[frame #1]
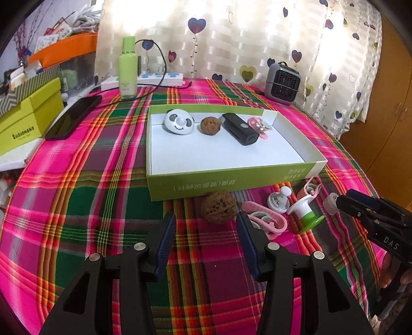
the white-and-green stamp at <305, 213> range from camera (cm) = 13.5
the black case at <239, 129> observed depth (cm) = 22.3
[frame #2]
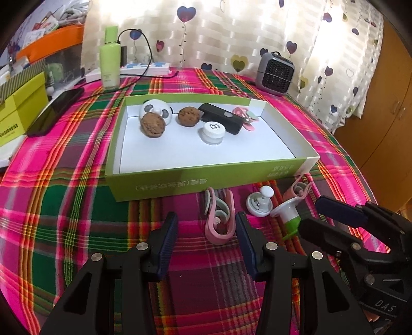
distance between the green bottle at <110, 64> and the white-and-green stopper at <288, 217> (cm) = 40.1
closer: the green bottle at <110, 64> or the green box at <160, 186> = green box
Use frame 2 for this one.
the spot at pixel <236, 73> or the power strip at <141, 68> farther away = spot at pixel <236, 73>
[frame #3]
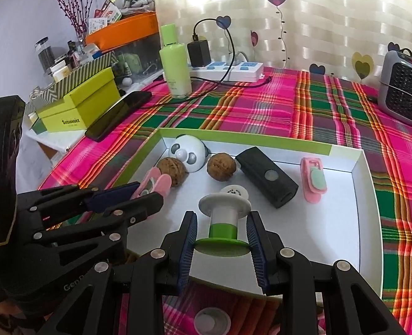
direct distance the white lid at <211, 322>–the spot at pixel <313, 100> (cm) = 35.1
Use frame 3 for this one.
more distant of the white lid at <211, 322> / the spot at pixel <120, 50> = spot at pixel <120, 50>
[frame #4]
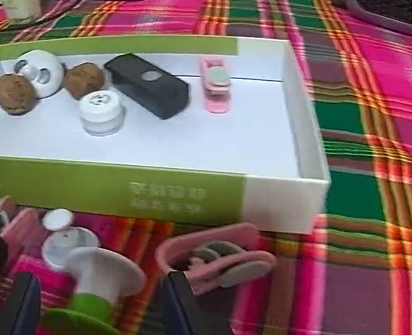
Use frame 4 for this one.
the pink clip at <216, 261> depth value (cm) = 15.0
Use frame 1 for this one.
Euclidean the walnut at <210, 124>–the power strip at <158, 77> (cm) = 29.0
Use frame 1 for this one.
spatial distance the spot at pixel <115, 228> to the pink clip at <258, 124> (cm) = 25.5
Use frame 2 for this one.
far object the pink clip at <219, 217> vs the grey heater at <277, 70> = grey heater
